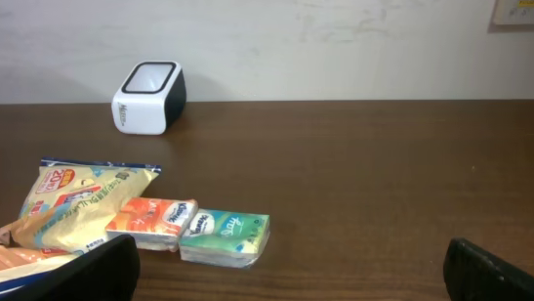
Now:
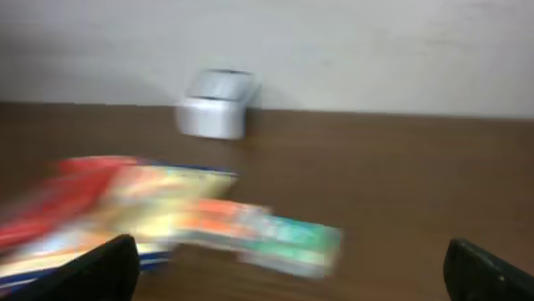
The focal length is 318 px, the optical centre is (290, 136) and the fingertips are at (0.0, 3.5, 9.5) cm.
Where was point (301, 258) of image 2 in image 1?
[231, 249]
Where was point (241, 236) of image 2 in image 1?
[172, 232]
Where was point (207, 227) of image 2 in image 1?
[136, 226]
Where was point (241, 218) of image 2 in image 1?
[170, 214]
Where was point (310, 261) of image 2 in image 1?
[240, 251]
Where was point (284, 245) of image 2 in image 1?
[215, 238]
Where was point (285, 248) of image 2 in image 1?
[216, 240]
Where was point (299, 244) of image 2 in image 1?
[229, 235]
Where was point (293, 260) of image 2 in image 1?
[224, 252]
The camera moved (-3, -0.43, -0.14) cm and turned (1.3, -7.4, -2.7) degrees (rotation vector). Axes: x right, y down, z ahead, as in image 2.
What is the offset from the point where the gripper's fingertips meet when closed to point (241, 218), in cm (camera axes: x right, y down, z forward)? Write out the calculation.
Match in image 1: (170, 214)
Lens distortion: small
Without the rotation = (170, 214) rotated by (-1.3, 7.4, 2.7) degrees = (211, 214)
Parallax in x = 211 - 241 = -30 px
Pixels from centre = 211 - 290 = -79 px
Depth = (focal length * move right - pixels from centre * move ahead) / parallax = (318 * (-3) - (-79) * (-0.14)) / (-30) = (-954 - 11.06) / (-30) = -965.06 / (-30) = 32.2 cm
Right of the camera = (x - centre x) * depth / focal length = (241 - 290) * 32.2 / 318 = -5.0 cm
Down from the camera = (y - centre y) * depth / focal length = (218 - 136) * 32.2 / 318 = 8.3 cm
From the fingertips = (right, down, depth) - fingertips = (-5.0, 8.3, 32.2) - (0.0, 3.5, 9.5) = (-5.0, 4.8, 22.7) cm
Is that point where the fingertips would close? no
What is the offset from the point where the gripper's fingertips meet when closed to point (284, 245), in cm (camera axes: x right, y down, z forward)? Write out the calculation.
Match in image 1: (215, 238)
Lens distortion: small
Without the rotation = (215, 238) rotated by (-1.3, 7.4, 2.7) degrees = (252, 241)
Parallax in x = 252 - 284 = -32 px
Pixels from centre = 252 - 290 = -38 px
Depth = (focal length * move right - pixels from centre * move ahead) / parallax = (318 * (-3) - (-38) * (-0.14)) / (-32) = (-954 - 5.32) / (-32) = -959.32 / (-32) = 30.0 cm
Right of the camera = (x - centre x) * depth / focal length = (284 - 290) * 30.0 / 318 = -0.6 cm
Down from the camera = (y - centre y) * depth / focal length = (245 - 136) * 30.0 / 318 = 10.3 cm
From the fingertips = (right, down, depth) - fingertips = (-0.6, 10.3, 30.0) - (0.0, 3.5, 9.5) = (-0.6, 6.8, 20.5) cm
Is that point where the fingertips would close? no
